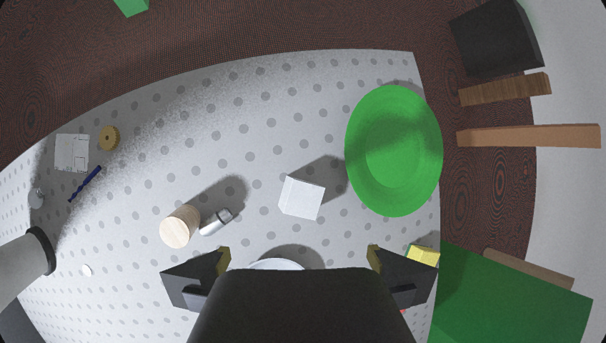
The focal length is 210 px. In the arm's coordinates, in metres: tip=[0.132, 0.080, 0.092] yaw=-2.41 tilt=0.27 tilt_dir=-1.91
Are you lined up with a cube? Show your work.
Cube: pixel (301, 198)
Going straight down, the gripper lands at: (275, 213)
Offset right in the picture ≈ 0.023 m
Offset up in the picture ≈ 0.025 m
Picture right, in the arm's axes = (cos(yaw), sin(yaw)) = (cos(-2.41), sin(-2.41)) = (-0.744, -0.668)
Picture up, in the arm's axes = (-sin(yaw), cos(yaw)) = (0.668, -0.744)
Move = offset right × picture right + offset up × picture up = 0.023 × (-0.744, -0.668) + 0.025 × (0.668, -0.744) = (0.000, -0.034) m
New position = tip + move = (0.132, 0.080) + (0.000, -0.034) = (0.132, 0.046) m
Distance to move = √(0.000² + (-0.034)²) = 0.034 m
Lined up (within 0.02 m)? 0.034 ≥ 0.02, so no
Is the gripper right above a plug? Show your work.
Plug: pixel (215, 222)
Going straight down, the gripper lands at: (275, 213)
Offset right in the picture ≈ -0.072 m
Offset up in the picture ≈ -0.002 m
Picture right, in the arm's axes = (cos(yaw), sin(yaw)) = (cos(-2.41), sin(-2.41)) = (-0.744, -0.668)
Picture up, in the arm's axes = (-sin(yaw), cos(yaw)) = (0.668, -0.744)
Move = offset right × picture right + offset up × picture up = -0.072 × (-0.744, -0.668) + (-0.002) × (0.668, -0.744) = (0.052, 0.050) m
New position = tip + move = (0.132, 0.080) + (0.052, 0.050) = (0.184, 0.130) m
Distance to move = √(0.052² + 0.050²) = 0.072 m
Lined up (within 0.02 m)? 0.072 ≥ 0.02, so no
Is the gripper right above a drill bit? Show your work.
Drill bit: pixel (86, 181)
Going straight down, the gripper lands at: (275, 213)
Offset right in the picture ≈ -0.267 m
Offset up in the picture ≈ 0.045 m
Picture right, in the arm's axes = (cos(yaw), sin(yaw)) = (cos(-2.41), sin(-2.41)) = (-0.744, -0.668)
Picture up, in the arm's axes = (-sin(yaw), cos(yaw)) = (0.668, -0.744)
Move = offset right × picture right + offset up × picture up = -0.267 × (-0.744, -0.668) + 0.045 × (0.668, -0.744) = (0.229, 0.145) m
New position = tip + move = (0.132, 0.080) + (0.229, 0.145) = (0.361, 0.225) m
Distance to move = √(0.229² + 0.145²) = 0.271 m
Lined up (within 0.02 m)? 0.271 ≥ 0.02, so no
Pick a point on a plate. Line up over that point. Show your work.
Plate: pixel (393, 151)
Going straight down, the gripper lands at: (275, 213)
Offset right in the picture ≈ 0.171 m
Offset up in the picture ≈ 0.079 m
Picture right, in the arm's axes = (cos(yaw), sin(yaw)) = (cos(-2.41), sin(-2.41)) = (-0.744, -0.668)
Picture up, in the arm's axes = (-sin(yaw), cos(yaw)) = (0.668, -0.744)
Move = offset right × picture right + offset up × picture up = 0.171 × (-0.744, -0.668) + 0.079 × (0.668, -0.744) = (-0.074, -0.173) m
New position = tip + move = (0.132, 0.080) + (-0.074, -0.173) = (0.058, -0.093) m
Distance to move = √((-0.074)² + (-0.173)²) = 0.188 m
Lined up to begin with (within 0.02 m)? 0.188 ≥ 0.02, so no
